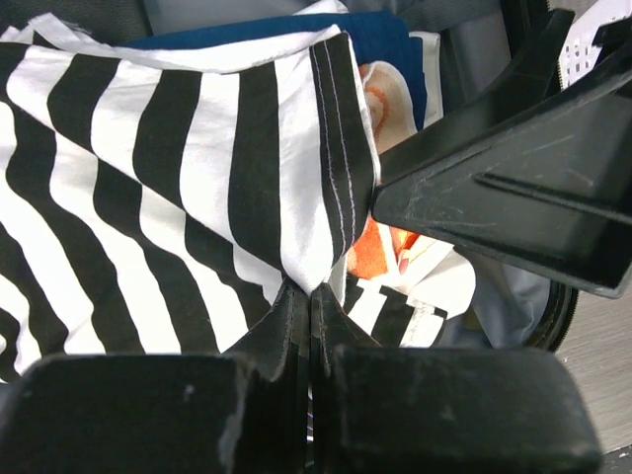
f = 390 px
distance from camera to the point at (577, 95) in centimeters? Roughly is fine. 11 cm
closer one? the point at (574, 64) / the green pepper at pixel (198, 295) not found
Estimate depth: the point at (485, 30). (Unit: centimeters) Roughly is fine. 25 cm
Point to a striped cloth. (189, 178)
